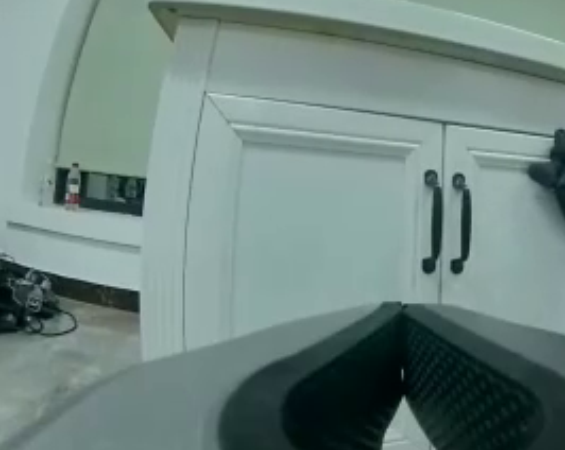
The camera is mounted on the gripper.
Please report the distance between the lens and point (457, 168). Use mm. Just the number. 343
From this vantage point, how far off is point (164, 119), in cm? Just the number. 34.9
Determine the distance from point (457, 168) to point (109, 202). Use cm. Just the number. 170.0
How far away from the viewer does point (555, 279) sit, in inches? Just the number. 13.7
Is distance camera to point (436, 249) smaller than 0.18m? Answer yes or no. No.
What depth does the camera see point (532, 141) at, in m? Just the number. 0.333
